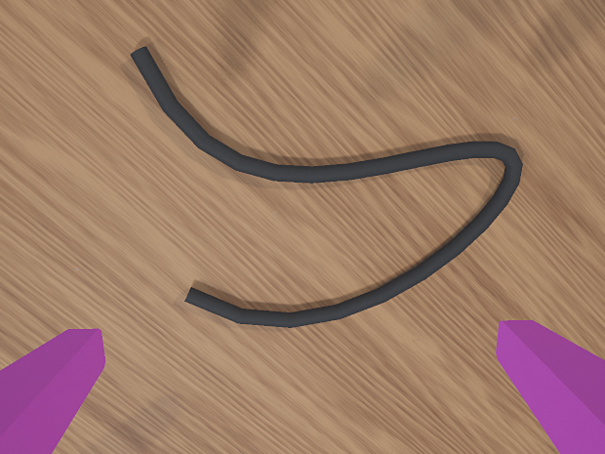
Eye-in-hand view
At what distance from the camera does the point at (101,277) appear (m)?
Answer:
0.190 m from the camera.
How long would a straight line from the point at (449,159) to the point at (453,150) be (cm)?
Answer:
Somewhere around 0.3 cm.
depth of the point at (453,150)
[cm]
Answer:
I'd estimate 17.7 cm.
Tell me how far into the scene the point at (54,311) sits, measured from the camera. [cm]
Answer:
Estimated at 19.3 cm.
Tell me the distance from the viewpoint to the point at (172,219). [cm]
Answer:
About 18.5 cm from the camera.
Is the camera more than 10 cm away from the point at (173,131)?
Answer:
yes
